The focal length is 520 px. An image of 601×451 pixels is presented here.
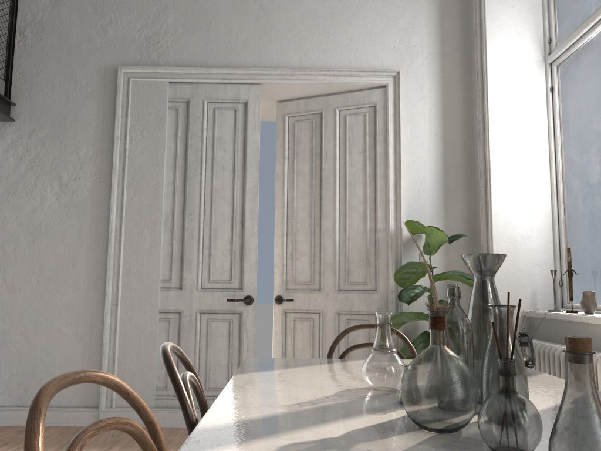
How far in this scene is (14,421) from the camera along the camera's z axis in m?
4.05

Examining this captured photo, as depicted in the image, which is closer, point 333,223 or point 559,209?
point 559,209

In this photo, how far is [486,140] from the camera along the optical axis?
4.03 m

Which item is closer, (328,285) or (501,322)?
(501,322)

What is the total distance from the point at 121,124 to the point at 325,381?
11.2 ft

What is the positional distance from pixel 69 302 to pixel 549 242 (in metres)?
3.78

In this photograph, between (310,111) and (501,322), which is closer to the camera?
(501,322)

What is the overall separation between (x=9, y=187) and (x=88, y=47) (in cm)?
136

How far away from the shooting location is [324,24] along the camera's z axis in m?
4.49

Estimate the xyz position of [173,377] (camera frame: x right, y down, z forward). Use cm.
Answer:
(-30, 35, 124)

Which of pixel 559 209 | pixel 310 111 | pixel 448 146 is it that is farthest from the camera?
pixel 310 111

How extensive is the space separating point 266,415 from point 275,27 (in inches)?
156

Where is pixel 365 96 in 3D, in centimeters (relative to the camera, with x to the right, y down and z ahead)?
(57, -115, 451)

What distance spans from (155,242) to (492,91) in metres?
2.94

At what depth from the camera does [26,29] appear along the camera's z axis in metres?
4.46

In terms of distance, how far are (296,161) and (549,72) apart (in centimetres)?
216

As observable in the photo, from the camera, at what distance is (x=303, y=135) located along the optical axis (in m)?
4.72

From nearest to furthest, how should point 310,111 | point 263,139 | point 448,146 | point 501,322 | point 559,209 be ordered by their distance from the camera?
point 501,322 < point 559,209 < point 448,146 < point 310,111 < point 263,139

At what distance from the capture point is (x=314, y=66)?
14.6ft

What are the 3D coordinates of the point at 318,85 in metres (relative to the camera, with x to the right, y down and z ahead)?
(0.16, -1.24, 4.48)

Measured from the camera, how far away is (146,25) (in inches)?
176

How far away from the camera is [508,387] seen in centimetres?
91

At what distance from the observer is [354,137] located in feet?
14.9
